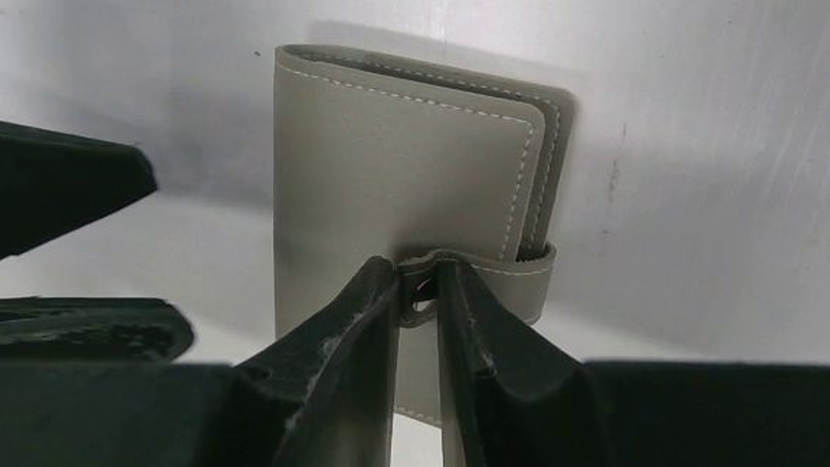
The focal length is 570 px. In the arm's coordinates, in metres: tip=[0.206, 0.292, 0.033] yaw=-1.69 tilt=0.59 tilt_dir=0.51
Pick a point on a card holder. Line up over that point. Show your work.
Card holder: at (409, 160)
Going straight down, the gripper lands at: (419, 273)
Error right in the picture ≈ -0.006 m
Error up in the picture ≈ 0.027 m
Picture right, in the arm's axes = (cos(yaw), sin(yaw)) = (cos(-1.69), sin(-1.69)) = (-0.119, -0.993)
Picture up, in the arm's axes = (-sin(yaw), cos(yaw)) = (0.993, -0.119)
Move = error right × picture right + error up × picture up = -0.006 × (-0.119, -0.993) + 0.027 × (0.993, -0.119) = (0.028, 0.003) m
Goal = tip + move = (0.206, 0.292) + (0.028, 0.003) = (0.234, 0.295) m
Length of the move = √(0.028² + 0.003²) = 0.028 m
Lined up before moving (within 0.02 m)? 0.028 ≥ 0.02, so no
